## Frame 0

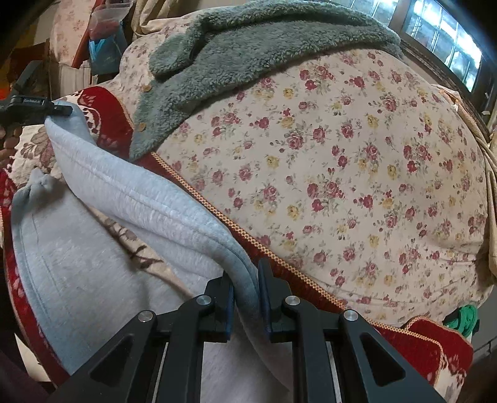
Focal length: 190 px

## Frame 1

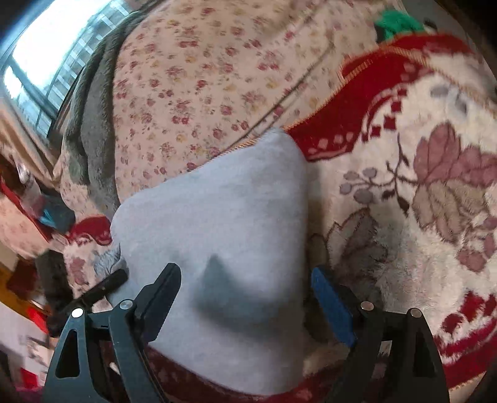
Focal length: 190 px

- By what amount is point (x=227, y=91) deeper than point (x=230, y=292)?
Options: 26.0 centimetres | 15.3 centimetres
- 26.0 centimetres
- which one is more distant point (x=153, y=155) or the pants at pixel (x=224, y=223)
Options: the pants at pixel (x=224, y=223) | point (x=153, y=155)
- point (x=153, y=155)
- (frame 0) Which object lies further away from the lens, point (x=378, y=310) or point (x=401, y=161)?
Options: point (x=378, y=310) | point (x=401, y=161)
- point (x=378, y=310)
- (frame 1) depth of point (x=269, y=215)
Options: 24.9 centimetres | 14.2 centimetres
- 14.2 centimetres
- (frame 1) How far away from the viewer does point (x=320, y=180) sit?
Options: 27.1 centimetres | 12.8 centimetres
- 27.1 centimetres
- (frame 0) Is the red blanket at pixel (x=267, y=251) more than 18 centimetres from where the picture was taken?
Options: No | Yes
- Yes
